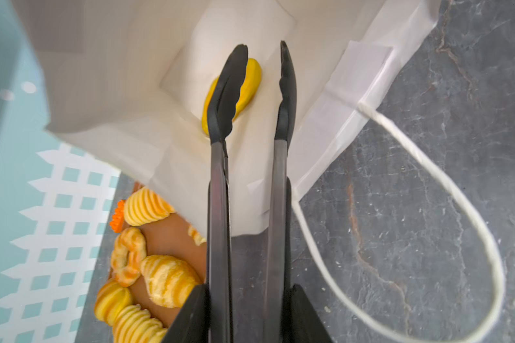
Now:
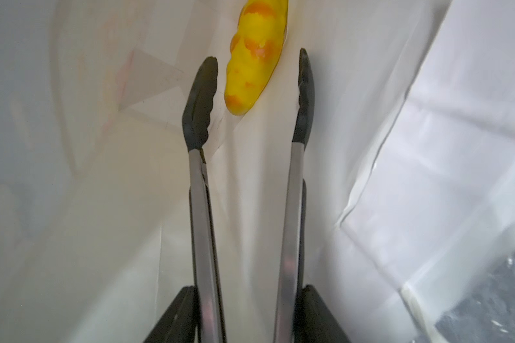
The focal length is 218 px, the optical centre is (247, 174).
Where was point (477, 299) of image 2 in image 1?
[332, 249]
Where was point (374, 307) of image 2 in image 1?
hidden
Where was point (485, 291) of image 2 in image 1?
[336, 245]
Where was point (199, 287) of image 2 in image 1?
on the gripper
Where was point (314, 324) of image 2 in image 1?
on the gripper
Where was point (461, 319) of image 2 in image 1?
[323, 261]
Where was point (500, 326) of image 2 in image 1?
[338, 264]
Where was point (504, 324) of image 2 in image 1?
[340, 262]
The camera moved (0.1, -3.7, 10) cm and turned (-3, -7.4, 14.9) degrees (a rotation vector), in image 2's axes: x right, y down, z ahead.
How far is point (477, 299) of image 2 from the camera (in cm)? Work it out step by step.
In image 1: (332, 249)
Lens distortion: small, but non-square pixels can throw off triangulation
Depth by eye ≈ 13.3 cm
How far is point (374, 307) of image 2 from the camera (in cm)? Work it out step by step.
In image 1: hidden, so can't triangulate
Depth by eye ≈ 17.2 cm
